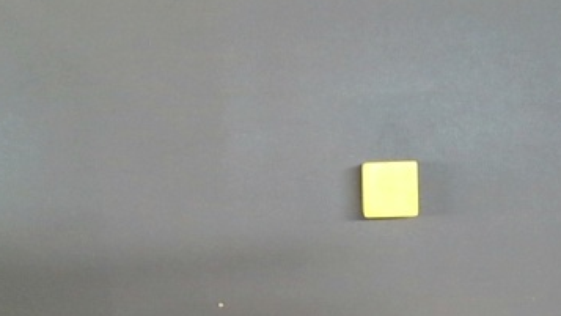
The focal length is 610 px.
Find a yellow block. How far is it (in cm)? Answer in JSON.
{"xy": [388, 180], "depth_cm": 55.5}
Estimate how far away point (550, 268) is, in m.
0.60
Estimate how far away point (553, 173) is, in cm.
58.4
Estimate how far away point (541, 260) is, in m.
0.60
